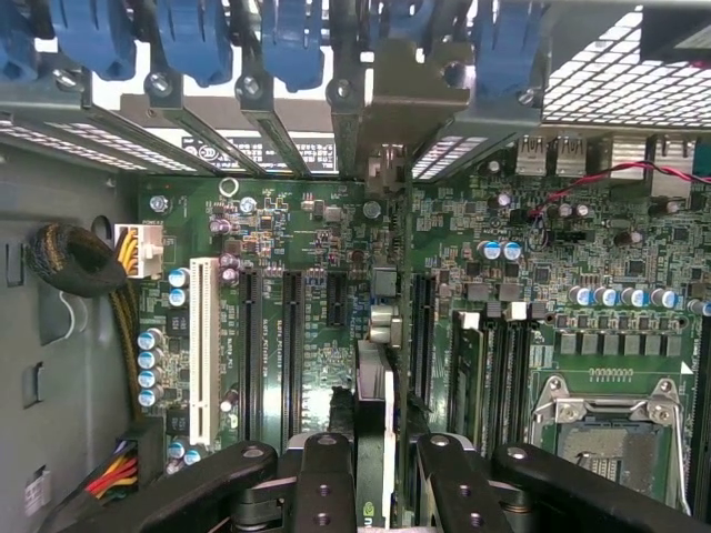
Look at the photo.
Which is nearest the camera out of the point at (131, 52) and the point at (157, 349)?

The point at (131, 52).

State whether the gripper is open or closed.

Partly open

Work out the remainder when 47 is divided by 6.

5

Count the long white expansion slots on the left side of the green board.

There is one long white expansion slot.

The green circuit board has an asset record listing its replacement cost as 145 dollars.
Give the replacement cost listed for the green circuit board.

The listed replacement cost is 145 dollars.

Distance of the point at (412, 140) from the lens?

The camera is 0.126 m from the point at (412, 140).

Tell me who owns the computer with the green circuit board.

I can't tell who owns the computer from this photo.

distance from camera to the green motherboard at (311, 300)?

0.209 m or so.

